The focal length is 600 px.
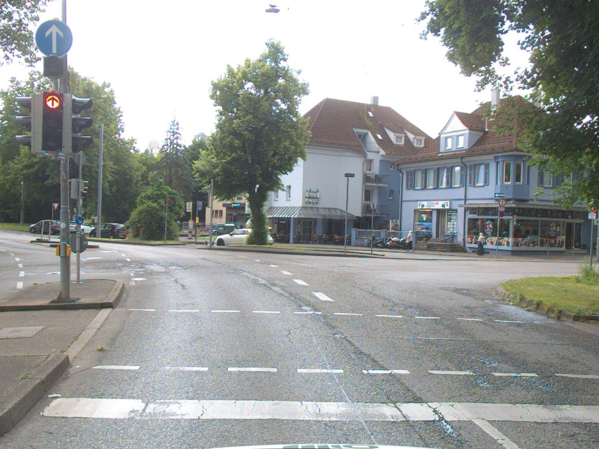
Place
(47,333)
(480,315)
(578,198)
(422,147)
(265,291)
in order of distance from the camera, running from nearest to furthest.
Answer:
(47,333), (480,315), (265,291), (578,198), (422,147)

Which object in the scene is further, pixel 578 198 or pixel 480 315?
pixel 578 198

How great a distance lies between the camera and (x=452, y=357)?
7272mm

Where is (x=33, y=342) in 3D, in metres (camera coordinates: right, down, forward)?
(-3.17, 1.35, 7.22)

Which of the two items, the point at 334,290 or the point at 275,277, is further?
the point at 275,277

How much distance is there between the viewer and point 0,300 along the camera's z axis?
11.6 meters

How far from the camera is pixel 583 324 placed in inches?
397

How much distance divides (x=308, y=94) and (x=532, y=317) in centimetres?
2579

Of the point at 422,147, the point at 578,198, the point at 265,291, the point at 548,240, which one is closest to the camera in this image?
the point at 265,291

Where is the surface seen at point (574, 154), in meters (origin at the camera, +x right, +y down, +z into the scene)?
(6.50, -1.57, 14.31)

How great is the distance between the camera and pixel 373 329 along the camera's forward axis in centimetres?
887

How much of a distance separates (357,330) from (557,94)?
39.3 ft

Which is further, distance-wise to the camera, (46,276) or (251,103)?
(251,103)

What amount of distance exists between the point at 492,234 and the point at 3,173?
62.5 m

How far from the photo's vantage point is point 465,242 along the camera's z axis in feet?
156

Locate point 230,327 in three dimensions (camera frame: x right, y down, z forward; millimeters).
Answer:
(-981, 1405, 8651)

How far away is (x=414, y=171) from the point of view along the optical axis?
53555 millimetres

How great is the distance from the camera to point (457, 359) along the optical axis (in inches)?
279

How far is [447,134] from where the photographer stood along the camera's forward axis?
165 ft

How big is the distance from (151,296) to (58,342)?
472 centimetres

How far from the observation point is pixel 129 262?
22078mm

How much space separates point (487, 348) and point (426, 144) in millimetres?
58795

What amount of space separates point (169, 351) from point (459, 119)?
149 feet
